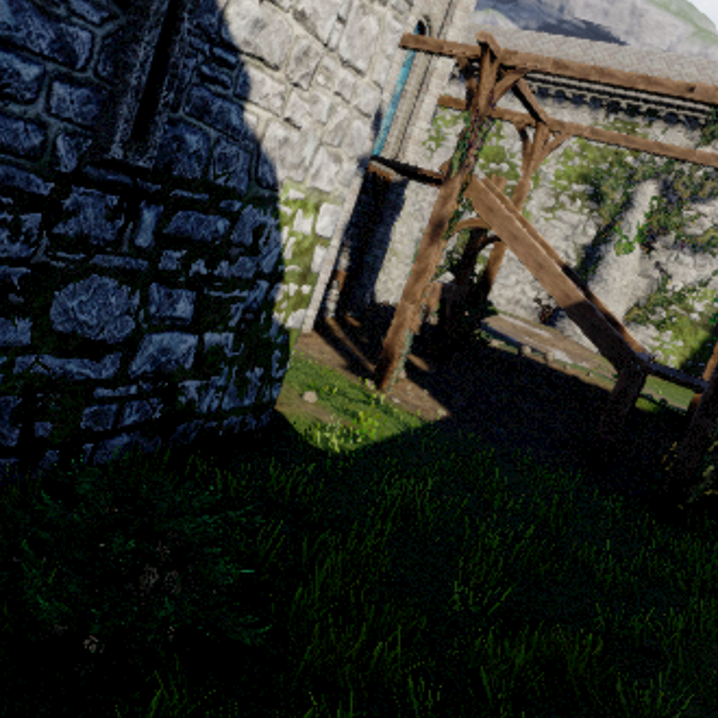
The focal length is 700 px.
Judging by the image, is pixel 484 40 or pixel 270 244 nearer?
pixel 270 244

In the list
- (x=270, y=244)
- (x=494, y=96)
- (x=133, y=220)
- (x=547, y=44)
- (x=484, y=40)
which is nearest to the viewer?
(x=133, y=220)

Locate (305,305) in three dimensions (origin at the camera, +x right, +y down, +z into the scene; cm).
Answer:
(-86, -84, 1059)

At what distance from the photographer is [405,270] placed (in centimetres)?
2988

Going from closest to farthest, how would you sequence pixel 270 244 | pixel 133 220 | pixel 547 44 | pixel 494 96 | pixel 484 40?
pixel 133 220 → pixel 270 244 → pixel 484 40 → pixel 494 96 → pixel 547 44

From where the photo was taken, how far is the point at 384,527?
8550mm

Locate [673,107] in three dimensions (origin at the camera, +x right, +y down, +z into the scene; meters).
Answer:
(16.59, -13.65, 38.84)

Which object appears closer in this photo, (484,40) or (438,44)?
(484,40)

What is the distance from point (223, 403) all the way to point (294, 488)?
1.54m

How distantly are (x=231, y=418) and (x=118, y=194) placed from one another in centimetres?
438

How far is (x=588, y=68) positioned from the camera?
14.3 metres

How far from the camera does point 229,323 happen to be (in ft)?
29.3

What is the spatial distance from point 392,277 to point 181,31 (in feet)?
77.5

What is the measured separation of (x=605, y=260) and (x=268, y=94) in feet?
116

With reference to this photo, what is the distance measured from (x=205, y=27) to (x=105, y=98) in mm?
1407

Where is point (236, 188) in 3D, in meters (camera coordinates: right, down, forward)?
(-1.46, -2.02, 7.91)

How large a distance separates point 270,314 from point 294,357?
652cm

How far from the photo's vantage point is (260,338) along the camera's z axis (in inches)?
385

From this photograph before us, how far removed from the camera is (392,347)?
16.2m

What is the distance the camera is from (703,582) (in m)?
10.9

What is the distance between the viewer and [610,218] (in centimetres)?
4057

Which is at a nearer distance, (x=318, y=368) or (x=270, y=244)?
(x=270, y=244)

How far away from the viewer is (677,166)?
1547 inches
